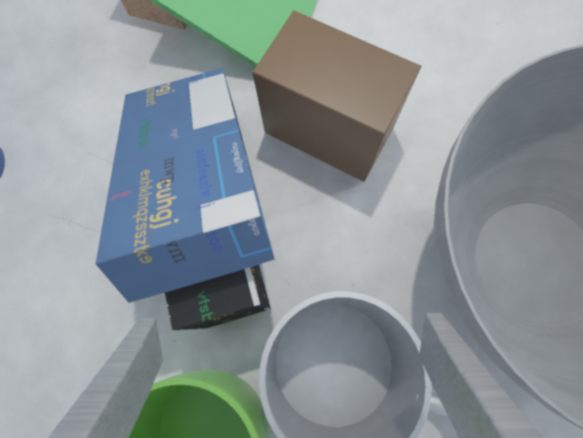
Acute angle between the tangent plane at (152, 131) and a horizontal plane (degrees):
30°
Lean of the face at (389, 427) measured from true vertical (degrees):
0°
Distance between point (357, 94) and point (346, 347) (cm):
17 cm
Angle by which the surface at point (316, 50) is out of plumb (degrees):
90°
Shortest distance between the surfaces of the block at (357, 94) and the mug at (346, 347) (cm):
10 cm
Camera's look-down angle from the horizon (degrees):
75°
